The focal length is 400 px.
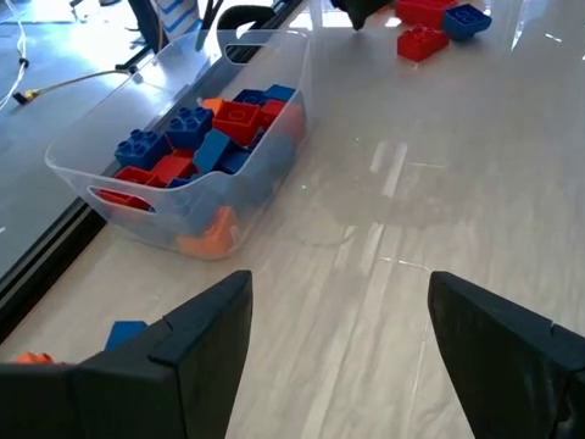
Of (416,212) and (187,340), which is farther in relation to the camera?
(416,212)

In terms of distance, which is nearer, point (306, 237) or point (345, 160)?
point (306, 237)

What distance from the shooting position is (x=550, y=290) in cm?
22.8

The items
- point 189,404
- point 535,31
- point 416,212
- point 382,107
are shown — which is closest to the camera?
point 189,404

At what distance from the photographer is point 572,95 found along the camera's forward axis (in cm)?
33.7

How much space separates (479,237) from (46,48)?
12.212ft

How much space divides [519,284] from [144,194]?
0.764 feet

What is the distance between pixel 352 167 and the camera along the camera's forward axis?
330 millimetres

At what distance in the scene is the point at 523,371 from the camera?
2.60 inches

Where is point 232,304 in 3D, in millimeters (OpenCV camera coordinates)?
(-13, 18, 86)

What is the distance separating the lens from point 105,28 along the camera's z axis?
311.6 centimetres

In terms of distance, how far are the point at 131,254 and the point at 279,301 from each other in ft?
0.438

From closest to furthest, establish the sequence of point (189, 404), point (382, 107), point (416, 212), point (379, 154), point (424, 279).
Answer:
point (189, 404) → point (424, 279) → point (416, 212) → point (379, 154) → point (382, 107)

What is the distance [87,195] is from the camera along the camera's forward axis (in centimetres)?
28.1

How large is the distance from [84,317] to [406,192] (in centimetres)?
25.2

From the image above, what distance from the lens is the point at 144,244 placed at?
12.42 inches

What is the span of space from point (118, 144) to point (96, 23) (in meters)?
3.605

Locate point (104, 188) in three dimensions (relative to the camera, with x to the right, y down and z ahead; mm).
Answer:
(-122, -20, 256)

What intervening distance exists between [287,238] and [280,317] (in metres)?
0.064

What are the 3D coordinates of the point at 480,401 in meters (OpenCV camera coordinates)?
(0.038, 0.037, 0.079)

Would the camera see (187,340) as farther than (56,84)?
No

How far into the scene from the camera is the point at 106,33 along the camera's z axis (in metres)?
3.049

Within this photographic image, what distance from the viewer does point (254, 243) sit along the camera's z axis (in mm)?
295
